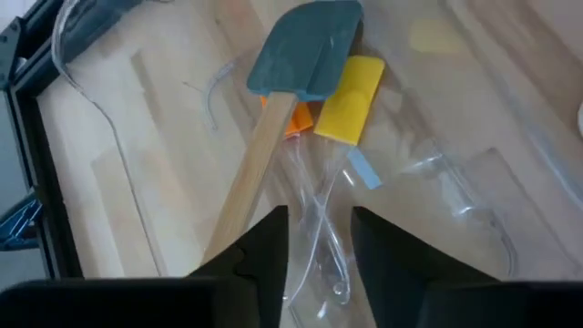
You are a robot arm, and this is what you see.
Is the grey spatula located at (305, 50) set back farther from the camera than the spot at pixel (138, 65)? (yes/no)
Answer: No.
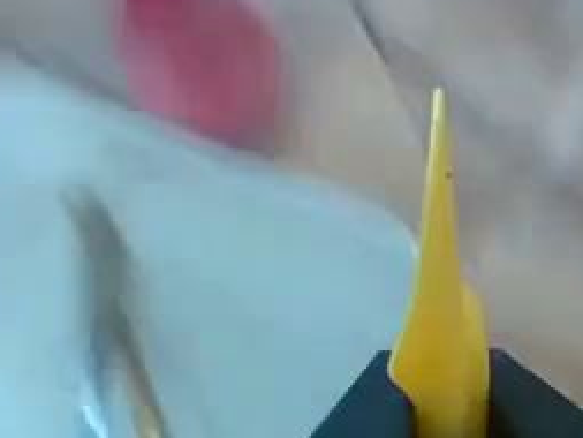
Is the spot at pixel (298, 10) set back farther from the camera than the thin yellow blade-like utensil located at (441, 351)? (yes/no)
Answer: Yes.
